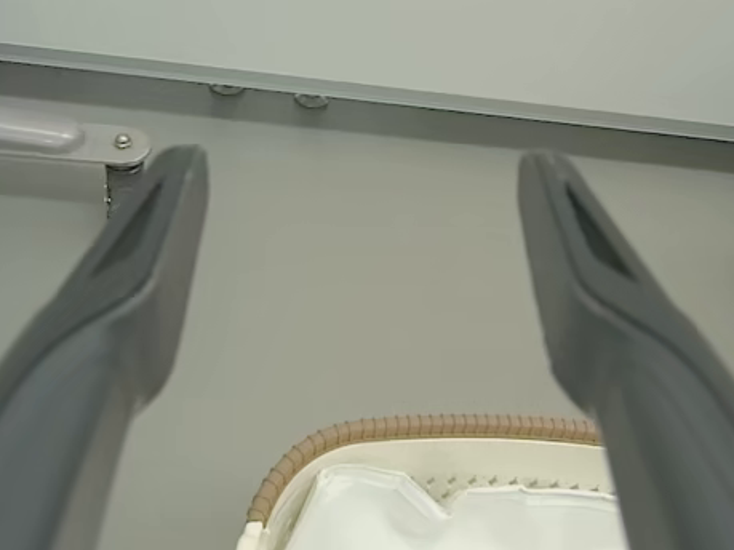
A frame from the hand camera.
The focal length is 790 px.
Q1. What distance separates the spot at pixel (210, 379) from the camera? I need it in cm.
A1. around 62.0 centimeters

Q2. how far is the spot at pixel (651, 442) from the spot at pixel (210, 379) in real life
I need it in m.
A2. around 0.569 meters

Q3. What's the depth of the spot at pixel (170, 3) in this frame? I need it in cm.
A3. around 67.9 centimeters

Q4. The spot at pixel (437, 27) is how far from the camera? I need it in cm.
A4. around 71.4 centimeters

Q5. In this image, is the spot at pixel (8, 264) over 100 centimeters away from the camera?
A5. no

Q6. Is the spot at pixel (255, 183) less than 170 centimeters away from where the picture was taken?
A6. yes

